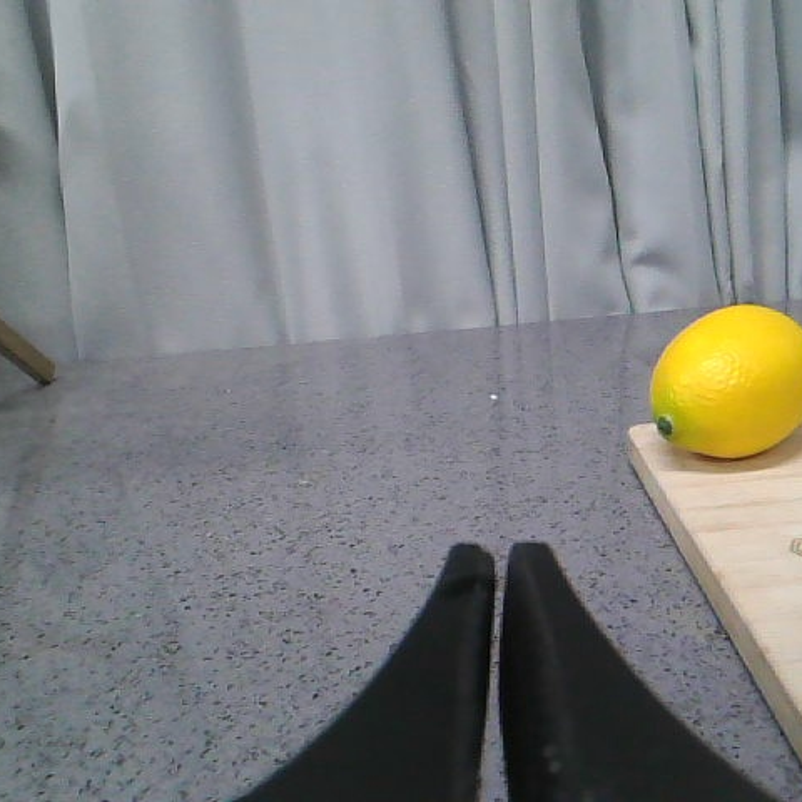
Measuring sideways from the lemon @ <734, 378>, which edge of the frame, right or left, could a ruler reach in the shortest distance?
Right.
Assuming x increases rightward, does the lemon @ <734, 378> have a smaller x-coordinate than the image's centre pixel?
No.
